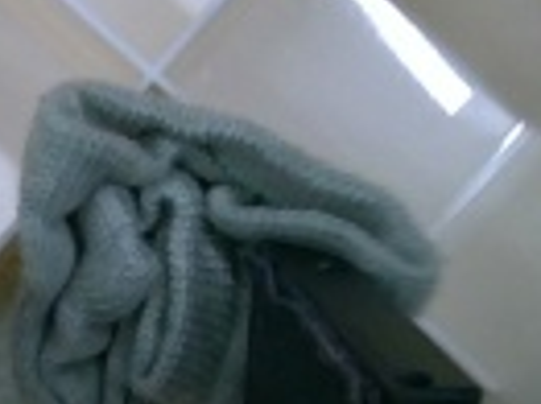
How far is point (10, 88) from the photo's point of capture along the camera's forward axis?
0.504 ft

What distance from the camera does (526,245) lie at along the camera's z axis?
0.156 metres

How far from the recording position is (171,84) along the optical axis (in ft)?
0.508

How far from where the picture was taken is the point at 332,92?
16.4cm

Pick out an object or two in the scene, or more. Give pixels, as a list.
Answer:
- rolled grey-green sock [154, 253]

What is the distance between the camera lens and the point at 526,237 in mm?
158

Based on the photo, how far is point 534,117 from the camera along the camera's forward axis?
17.0 centimetres

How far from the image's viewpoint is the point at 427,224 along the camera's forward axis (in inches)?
6.56

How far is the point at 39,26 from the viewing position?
0.148m
